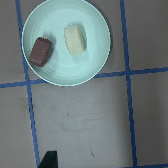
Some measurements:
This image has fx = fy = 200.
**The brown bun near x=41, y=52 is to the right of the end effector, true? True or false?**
false

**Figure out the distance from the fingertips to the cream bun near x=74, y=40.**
12.5 in

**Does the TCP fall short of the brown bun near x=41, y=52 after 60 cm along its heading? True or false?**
false

